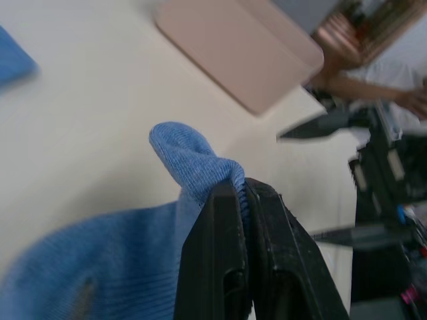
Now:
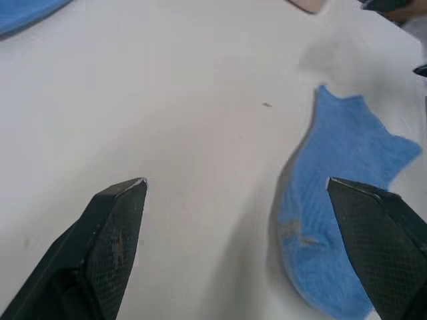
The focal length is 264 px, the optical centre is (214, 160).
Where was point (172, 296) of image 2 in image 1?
out of view
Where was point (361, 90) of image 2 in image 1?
hidden
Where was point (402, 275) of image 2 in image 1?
on the gripper
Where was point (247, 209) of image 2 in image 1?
out of view
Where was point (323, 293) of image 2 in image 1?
out of view
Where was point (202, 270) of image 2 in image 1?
out of view
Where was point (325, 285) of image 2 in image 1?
out of view
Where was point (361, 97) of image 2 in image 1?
hidden
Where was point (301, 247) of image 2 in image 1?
out of view
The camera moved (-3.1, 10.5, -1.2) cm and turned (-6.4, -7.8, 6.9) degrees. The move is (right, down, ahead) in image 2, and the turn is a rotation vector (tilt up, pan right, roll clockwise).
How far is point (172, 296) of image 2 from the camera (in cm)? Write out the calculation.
Match in image 1: out of view, so can't triangulate
Depth ≈ 10.6 cm
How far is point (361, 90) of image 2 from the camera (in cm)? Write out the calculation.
Match in image 1: hidden, so can't triangulate
Depth ≈ 29.5 cm
